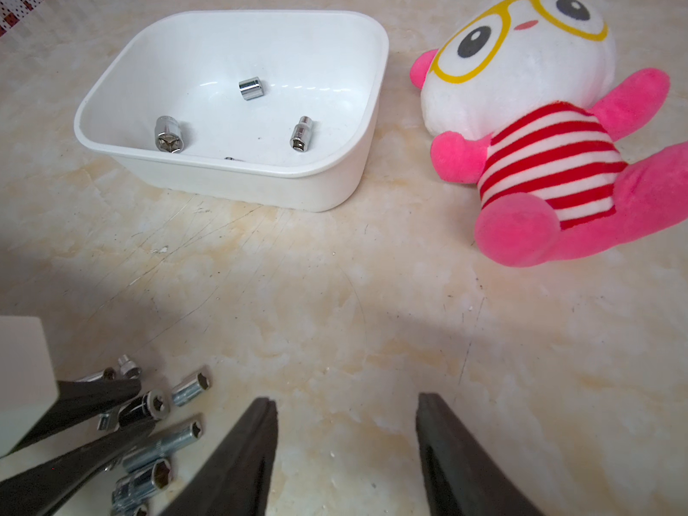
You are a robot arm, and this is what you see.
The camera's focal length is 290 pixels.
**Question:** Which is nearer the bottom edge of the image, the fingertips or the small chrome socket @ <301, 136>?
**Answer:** the fingertips

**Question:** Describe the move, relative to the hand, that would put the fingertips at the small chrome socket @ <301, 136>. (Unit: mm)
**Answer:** left by 39, up by 59, forward by 219

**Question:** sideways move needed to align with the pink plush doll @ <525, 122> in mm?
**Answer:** right by 108

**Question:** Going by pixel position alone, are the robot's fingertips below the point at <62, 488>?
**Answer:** no

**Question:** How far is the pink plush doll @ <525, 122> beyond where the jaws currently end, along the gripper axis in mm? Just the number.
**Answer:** 126

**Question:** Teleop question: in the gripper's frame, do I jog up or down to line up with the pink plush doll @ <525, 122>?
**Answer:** up

